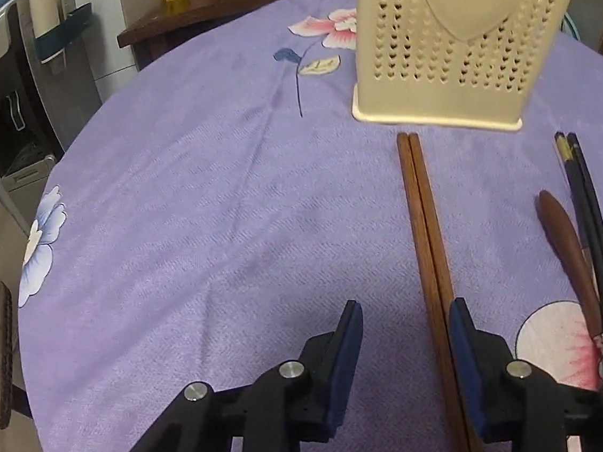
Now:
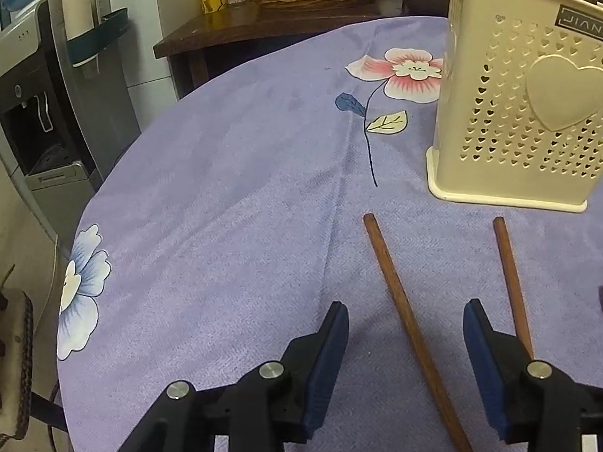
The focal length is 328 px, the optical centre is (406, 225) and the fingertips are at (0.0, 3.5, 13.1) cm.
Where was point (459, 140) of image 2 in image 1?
[370, 59]
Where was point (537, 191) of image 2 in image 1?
[462, 109]
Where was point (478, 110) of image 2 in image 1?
[383, 26]
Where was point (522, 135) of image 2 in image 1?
[432, 48]
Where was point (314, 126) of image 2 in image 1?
[251, 76]
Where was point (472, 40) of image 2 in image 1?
out of view
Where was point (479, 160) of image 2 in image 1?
[394, 79]
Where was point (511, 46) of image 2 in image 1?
out of view
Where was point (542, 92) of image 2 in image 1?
[443, 2]
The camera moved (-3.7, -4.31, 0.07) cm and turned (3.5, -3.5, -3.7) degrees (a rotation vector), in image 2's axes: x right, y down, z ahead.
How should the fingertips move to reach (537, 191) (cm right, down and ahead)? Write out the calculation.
In image 1: (462, 109)
Lens distortion: too large to triangulate
Depth by eye ≈ 22.7 cm
Right of the camera ≈ 9.7 cm
Down from the camera ≈ -2.5 cm
From the fingertips = (right, down, depth) − fingertips = (9.7, -2.5, 22.7) − (0.0, 3.5, 13.1) = (9.7, -6.0, 9.6) cm
Would closing now pinch that exact spot? no
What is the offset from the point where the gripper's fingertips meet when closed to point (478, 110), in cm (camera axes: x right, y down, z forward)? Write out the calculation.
In image 1: (383, 26)
Lens distortion: too large to triangulate
Depth by eye ≈ 17.8 cm
Right of the camera ≈ 4.2 cm
Down from the camera ≈ -6.6 cm
From the fingertips = (right, down, depth) − fingertips = (4.2, -6.6, 17.8) − (0.0, 3.5, 13.1) = (4.2, -10.1, 4.7) cm
Would closing now pinch that exact spot? no
